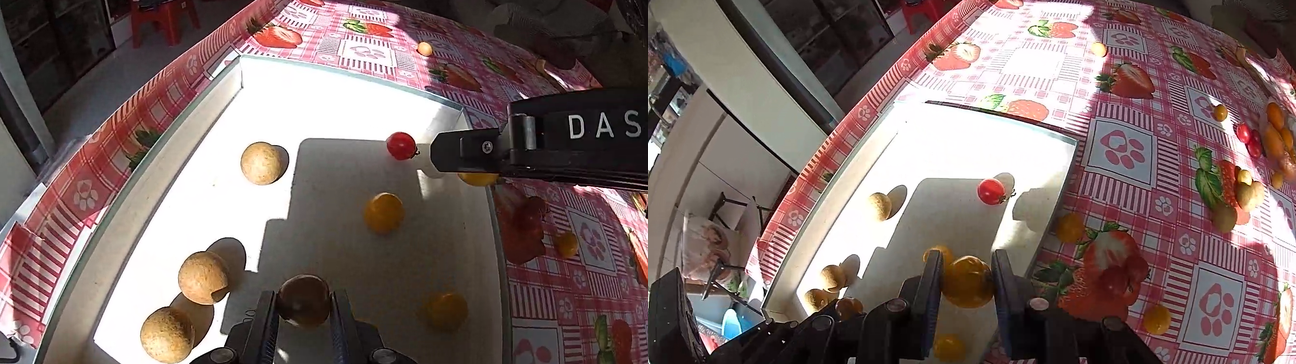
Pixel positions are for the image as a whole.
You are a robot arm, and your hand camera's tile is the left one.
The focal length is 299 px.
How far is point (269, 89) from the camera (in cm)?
25.1
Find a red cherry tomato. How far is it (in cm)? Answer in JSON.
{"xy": [400, 144], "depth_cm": 20.0}
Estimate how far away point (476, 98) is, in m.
0.299
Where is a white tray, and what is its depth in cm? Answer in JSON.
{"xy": [224, 101], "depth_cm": 23.1}
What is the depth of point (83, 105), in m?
1.145
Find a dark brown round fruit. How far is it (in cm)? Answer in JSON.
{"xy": [304, 298], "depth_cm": 11.0}
